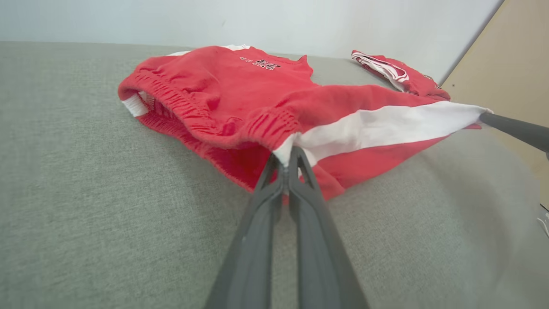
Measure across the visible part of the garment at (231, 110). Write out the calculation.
Physical size ≈ 26.7 cm
Edge pixels: (125, 79), (404, 160)
Apparent size = sqrt((404 - 125)^2 + (160 - 79)^2) = 291 px
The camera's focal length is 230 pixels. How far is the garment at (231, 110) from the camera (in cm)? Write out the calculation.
Distance from the camera = focal length * physical size / apparent size = 230 * 26.7 / 291 = 21.1 cm
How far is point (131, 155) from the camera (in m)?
0.179
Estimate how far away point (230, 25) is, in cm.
53.6
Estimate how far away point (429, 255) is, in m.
0.212
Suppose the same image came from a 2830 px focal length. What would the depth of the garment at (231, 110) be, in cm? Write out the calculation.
Distance from the camera = focal length * physical size / apparent size = 2830 * 26.7 / 291 = 259.7 cm
